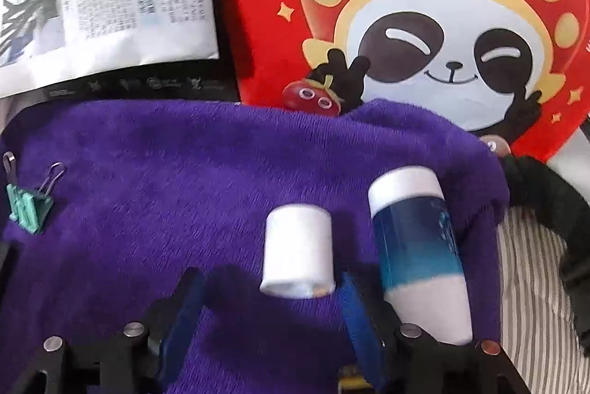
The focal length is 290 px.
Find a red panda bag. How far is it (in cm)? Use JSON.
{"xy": [446, 3], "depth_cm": 8.2}
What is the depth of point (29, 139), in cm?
16.6
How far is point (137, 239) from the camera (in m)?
0.140
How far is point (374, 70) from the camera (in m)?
0.122
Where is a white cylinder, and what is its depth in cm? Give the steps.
Pixel: (298, 248)
Edges: (264, 251), (332, 251)
Size in the image = 332 - 264 = 68 px
Real size: about 2.6 cm
Depth = focal length * real size / size in the image = 290 * 2.6 / 68 = 11.1 cm
